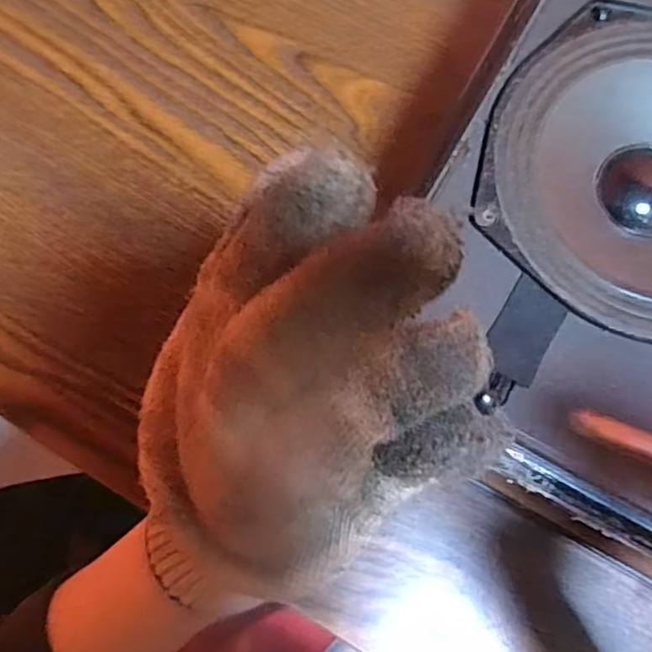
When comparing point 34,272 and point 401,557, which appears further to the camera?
point 34,272

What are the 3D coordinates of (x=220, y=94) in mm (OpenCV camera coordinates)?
(-58, -124, 343)

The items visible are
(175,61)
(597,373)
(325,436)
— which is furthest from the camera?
(175,61)

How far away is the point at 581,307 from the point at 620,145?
0.07 meters

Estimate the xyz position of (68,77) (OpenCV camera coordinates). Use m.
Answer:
(-0.141, -0.134, 0.342)

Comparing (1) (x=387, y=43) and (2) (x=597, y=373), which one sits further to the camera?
(1) (x=387, y=43)

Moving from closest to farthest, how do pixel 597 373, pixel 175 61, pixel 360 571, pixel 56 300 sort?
1. pixel 597 373
2. pixel 360 571
3. pixel 56 300
4. pixel 175 61

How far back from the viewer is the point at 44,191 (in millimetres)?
326

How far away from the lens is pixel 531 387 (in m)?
0.22

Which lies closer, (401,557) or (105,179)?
(401,557)

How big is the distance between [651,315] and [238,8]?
0.27m

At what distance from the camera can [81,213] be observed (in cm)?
32.6

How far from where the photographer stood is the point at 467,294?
0.23 meters

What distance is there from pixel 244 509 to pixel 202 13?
29.6cm

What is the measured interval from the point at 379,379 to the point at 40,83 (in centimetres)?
29.0

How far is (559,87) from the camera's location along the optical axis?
24.6 cm

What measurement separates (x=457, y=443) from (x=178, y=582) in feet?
0.40

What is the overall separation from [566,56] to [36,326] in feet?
0.87

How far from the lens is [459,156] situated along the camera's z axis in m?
0.24

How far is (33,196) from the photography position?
0.33 metres

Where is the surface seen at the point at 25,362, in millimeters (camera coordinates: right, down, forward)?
(-148, 18, 304)

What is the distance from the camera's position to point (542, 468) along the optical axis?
20.5 centimetres

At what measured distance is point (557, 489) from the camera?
20.6 centimetres
